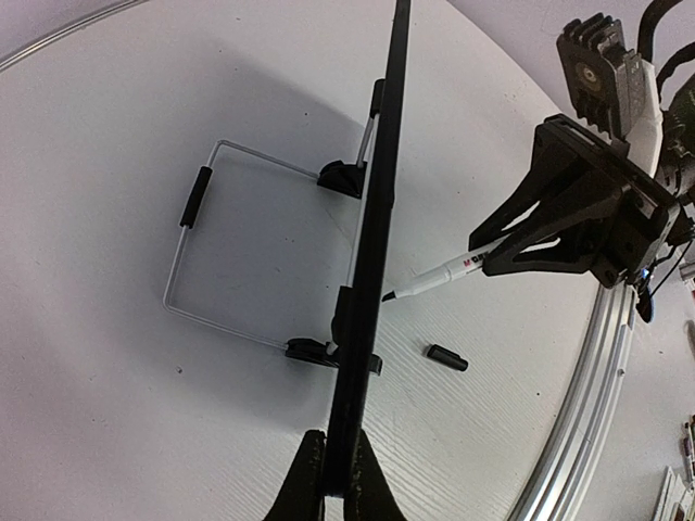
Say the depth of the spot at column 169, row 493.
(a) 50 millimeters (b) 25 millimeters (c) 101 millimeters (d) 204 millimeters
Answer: (d)
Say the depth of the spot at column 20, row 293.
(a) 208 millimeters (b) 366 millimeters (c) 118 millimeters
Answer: (a)
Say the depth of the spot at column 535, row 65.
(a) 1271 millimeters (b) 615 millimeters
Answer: (b)
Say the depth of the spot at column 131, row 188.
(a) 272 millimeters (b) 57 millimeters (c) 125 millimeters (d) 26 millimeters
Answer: (a)
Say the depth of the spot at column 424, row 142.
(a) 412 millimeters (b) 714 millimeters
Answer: (a)
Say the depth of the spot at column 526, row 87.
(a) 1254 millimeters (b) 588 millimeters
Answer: (b)
